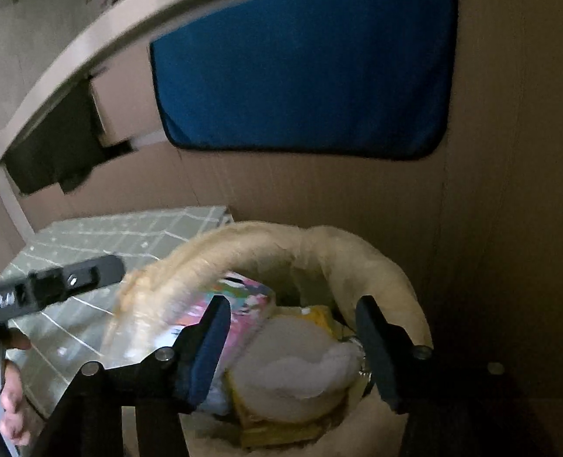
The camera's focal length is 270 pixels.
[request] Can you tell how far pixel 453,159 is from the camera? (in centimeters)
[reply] 26.9cm or so.
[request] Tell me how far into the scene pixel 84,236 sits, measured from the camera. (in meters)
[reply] 0.441m, roughly.
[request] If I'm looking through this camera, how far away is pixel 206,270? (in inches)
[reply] Around 9.7in.
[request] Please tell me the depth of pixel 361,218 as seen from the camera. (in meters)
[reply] Depth: 0.360m.
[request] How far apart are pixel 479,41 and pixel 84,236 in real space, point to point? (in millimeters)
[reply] Close to 694mm.
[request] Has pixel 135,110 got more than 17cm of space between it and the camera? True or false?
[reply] True.
